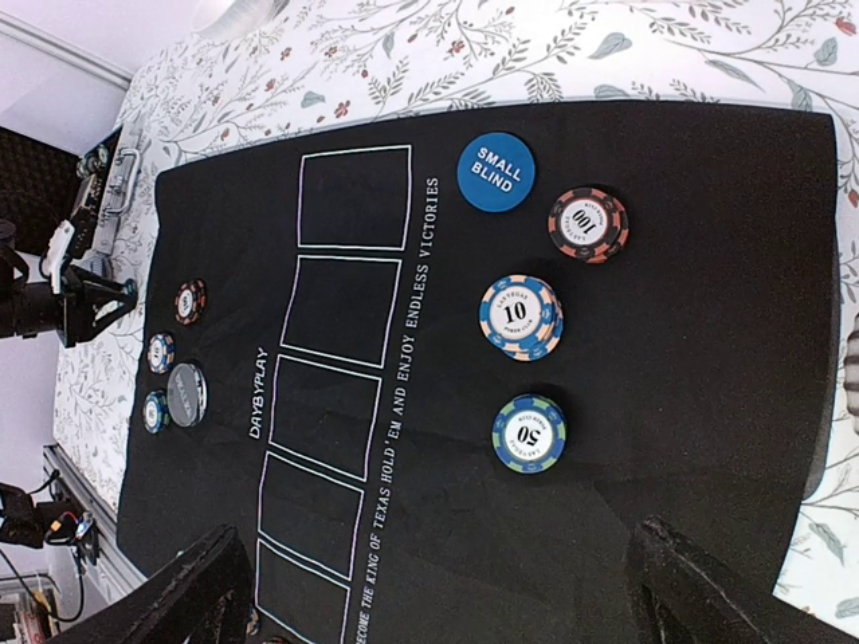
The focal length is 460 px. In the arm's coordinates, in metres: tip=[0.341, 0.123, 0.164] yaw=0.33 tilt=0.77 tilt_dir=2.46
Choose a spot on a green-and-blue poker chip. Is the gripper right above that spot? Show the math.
Green-and-blue poker chip: pixel (529, 432)
Going straight down, the gripper lands at: (571, 463)
Error right in the image ~ -0.019 m
Error up in the image ~ 0.018 m
Image right, in the arm's axes = (cos(yaw), sin(yaw)) = (cos(0.33), sin(0.33)) = (0.946, 0.324)
Image up, in the arm's axes = (-sin(yaw), cos(yaw)) = (-0.324, 0.946)
Move = error right * image right + error up * image up = -0.019 * (0.946, 0.324) + 0.018 * (-0.324, 0.946) = (-0.024, 0.011) m
Target = tip + move = (0.341, 0.123) + (-0.024, 0.011) = (0.317, 0.134) m
Distance to move = sqrt((-0.024)**2 + 0.011**2) = 0.026 m
Lined up (within 0.02 m)? 0.026 >= 0.02, so no
